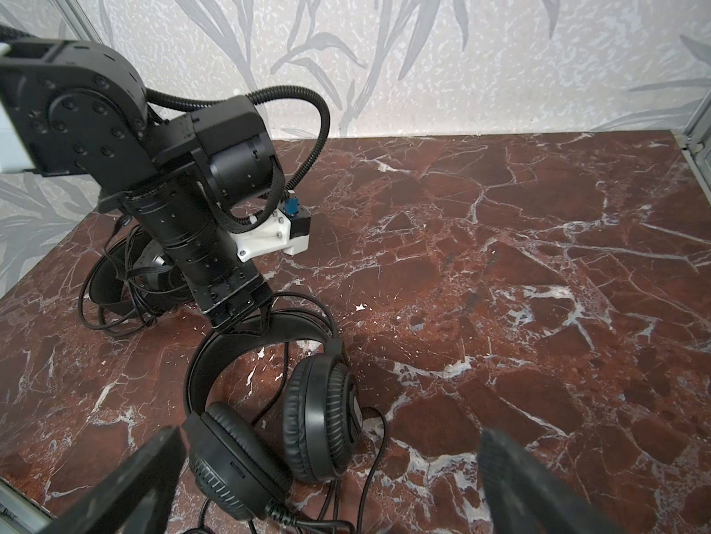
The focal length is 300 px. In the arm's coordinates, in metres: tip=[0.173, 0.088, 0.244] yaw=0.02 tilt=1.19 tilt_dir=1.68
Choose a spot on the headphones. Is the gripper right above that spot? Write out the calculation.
Headphones: pixel (243, 477)
Spot straight below the gripper: (382, 508)
Offset right in the image ~ -0.101 m
Offset up in the image ~ 0.015 m
Image right, in the arm's axes = (cos(yaw), sin(yaw)) = (cos(0.02), sin(0.02)) = (1.000, 0.020)
Image up, in the arm's axes = (-sin(yaw), cos(yaw)) = (-0.020, 1.000)
Move = offset right * image right + offset up * image up = -0.101 * (1.000, 0.020) + 0.015 * (-0.020, 1.000) = (-0.101, 0.013) m
Goal = tip + move = (0.173, 0.088) + (-0.101, 0.013) = (0.072, 0.101) m
Length of the move = sqrt((-0.101)**2 + 0.013**2) = 0.102 m
Lined up (within 0.02 m)? 0.102 >= 0.02, so no
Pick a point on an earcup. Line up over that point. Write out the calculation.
Earcup: pixel (228, 419)
Spot straight below the gripper: (382, 508)
Offset right in the image ~ -0.117 m
Offset up in the image ~ 0.053 m
Image right, in the arm's axes = (cos(yaw), sin(yaw)) = (cos(0.02), sin(0.02)) = (1.000, 0.020)
Image up, in the arm's axes = (-sin(yaw), cos(yaw)) = (-0.020, 1.000)
Move = offset right * image right + offset up * image up = -0.117 * (1.000, 0.020) + 0.053 * (-0.020, 1.000) = (-0.118, 0.051) m
Goal = tip + move = (0.173, 0.088) + (-0.118, 0.051) = (0.055, 0.139) m
Length of the move = sqrt((-0.118)**2 + 0.051**2) = 0.129 m
Lined up before moving (within 0.02 m)? 0.129 >= 0.02, so no
